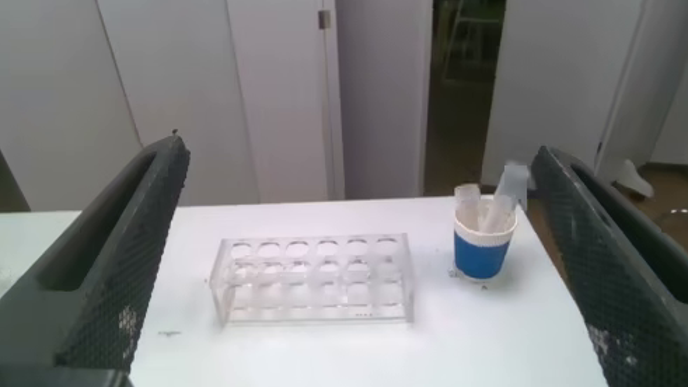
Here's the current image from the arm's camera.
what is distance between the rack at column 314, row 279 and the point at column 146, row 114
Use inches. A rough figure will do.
48 inches
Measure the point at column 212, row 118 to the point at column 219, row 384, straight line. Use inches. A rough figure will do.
46 inches
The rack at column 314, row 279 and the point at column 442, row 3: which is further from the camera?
the point at column 442, row 3
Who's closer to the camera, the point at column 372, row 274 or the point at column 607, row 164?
the point at column 372, row 274
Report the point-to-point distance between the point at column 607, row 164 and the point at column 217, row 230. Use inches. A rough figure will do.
63 inches
